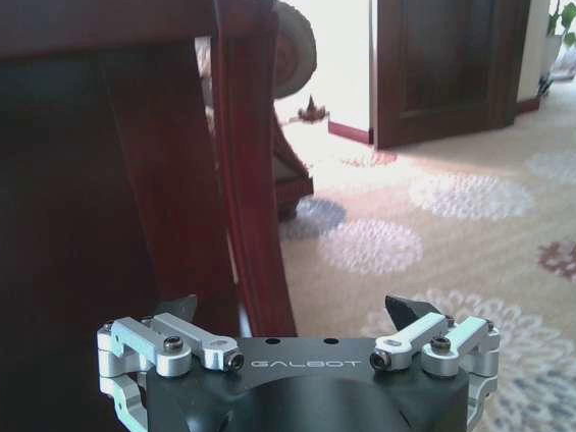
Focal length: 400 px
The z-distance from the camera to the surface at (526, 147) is 76 in.
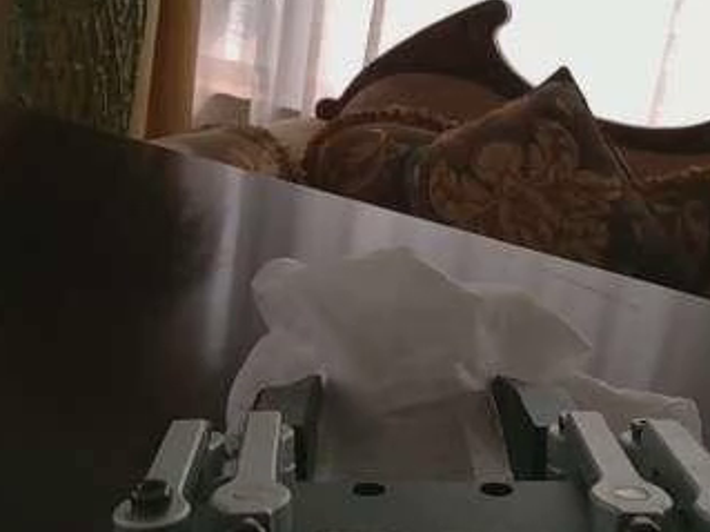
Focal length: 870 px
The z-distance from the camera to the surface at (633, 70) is 81 in.
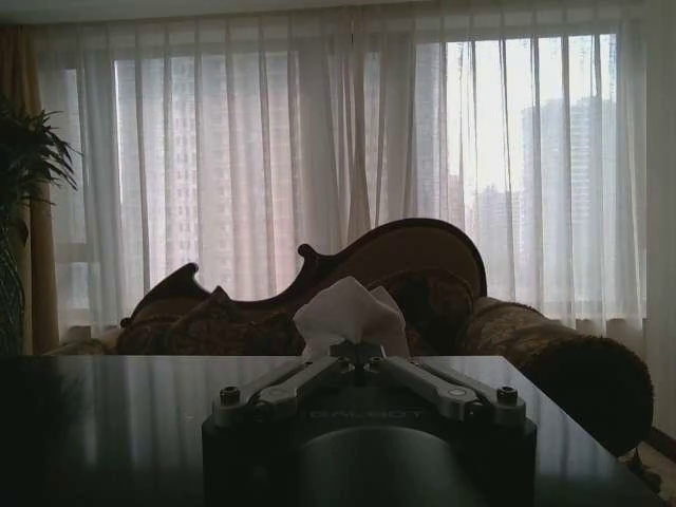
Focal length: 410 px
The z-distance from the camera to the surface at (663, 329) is 70 in.
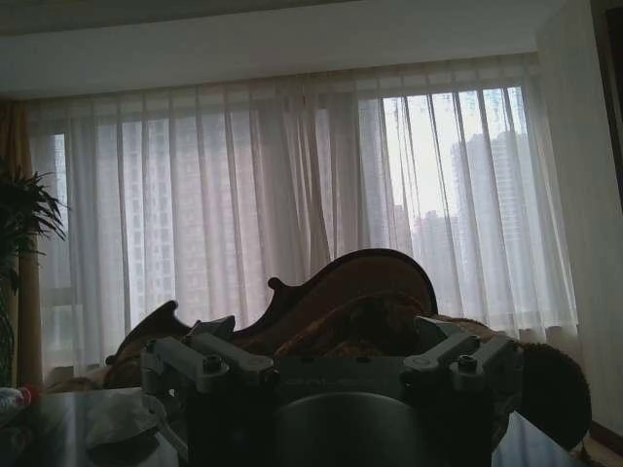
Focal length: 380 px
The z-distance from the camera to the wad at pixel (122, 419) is 19 in.
